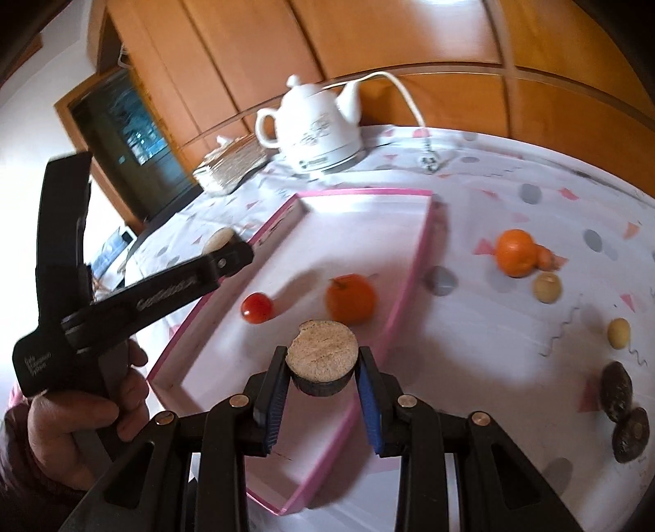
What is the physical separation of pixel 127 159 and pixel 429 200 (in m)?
4.50

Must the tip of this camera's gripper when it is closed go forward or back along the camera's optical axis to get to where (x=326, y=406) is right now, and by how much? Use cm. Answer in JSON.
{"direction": "forward", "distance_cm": 2.9}

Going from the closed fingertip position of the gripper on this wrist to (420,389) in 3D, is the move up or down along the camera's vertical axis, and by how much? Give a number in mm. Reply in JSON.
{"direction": "down", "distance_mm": 31}

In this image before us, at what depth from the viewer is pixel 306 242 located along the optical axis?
0.948ft

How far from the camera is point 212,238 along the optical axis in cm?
18.7

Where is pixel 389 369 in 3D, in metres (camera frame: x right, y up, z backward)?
(0.047, -0.057, -0.162)

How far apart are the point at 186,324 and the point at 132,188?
4270 mm

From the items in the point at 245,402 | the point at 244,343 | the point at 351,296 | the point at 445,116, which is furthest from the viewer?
the point at 445,116

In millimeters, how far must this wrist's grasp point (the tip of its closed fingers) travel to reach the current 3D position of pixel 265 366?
87

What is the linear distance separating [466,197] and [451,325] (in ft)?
0.53

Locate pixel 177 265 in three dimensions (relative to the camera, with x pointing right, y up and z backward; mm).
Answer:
(-66, 9, -102)

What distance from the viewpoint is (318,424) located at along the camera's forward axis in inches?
5.95

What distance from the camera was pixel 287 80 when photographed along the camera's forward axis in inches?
18.23

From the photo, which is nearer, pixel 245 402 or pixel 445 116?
pixel 245 402

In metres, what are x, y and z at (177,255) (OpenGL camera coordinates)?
(-0.281, 0.059, -0.433)

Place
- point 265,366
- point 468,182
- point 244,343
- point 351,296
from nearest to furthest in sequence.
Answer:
point 351,296
point 265,366
point 244,343
point 468,182

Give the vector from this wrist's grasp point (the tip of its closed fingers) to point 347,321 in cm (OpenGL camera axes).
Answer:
(1.8, 1.1, -5.0)

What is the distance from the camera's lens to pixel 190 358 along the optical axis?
0.752ft

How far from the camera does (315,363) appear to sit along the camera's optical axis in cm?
10.5

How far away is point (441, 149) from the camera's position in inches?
13.87

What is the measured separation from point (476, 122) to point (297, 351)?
0.46 m

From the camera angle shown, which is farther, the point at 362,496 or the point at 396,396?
the point at 362,496

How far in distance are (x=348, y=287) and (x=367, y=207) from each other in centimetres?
15.1

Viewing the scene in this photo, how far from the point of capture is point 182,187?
3564 mm

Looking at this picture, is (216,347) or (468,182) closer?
(216,347)

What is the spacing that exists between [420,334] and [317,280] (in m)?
0.11

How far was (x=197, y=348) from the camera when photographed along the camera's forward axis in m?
0.23
